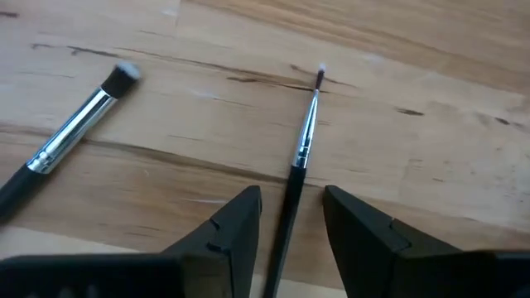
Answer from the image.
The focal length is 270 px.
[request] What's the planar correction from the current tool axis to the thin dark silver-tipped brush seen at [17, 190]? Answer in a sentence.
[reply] Aligning the claw with the thin dark silver-tipped brush seen at [17, 190] in the end effector's frame takes 0.103 meters to the left and 0.007 meters up.
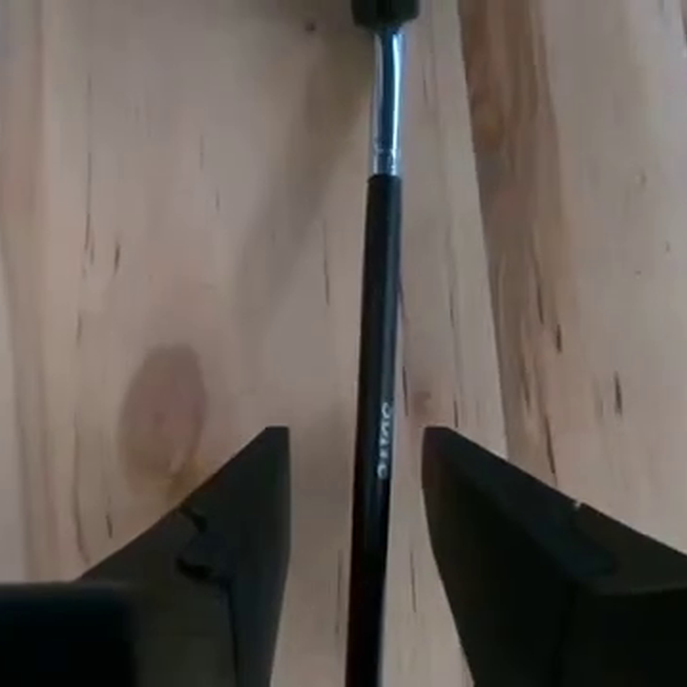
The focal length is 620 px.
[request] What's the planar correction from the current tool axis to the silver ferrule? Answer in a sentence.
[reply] Aligning the claw with the silver ferrule in the end effector's frame takes 0.006 meters to the right and 0.068 meters up.
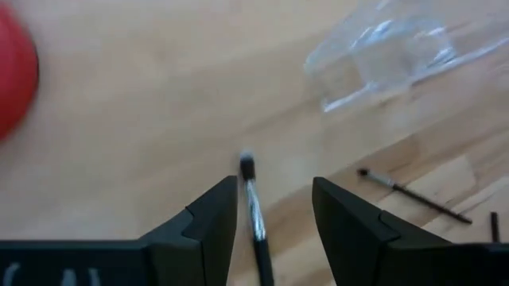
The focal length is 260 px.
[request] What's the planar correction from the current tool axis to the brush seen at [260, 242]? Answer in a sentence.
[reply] Aligning the claw with the brush seen at [260, 242] in the end effector's frame takes 0.007 meters to the left and 0.097 meters down.
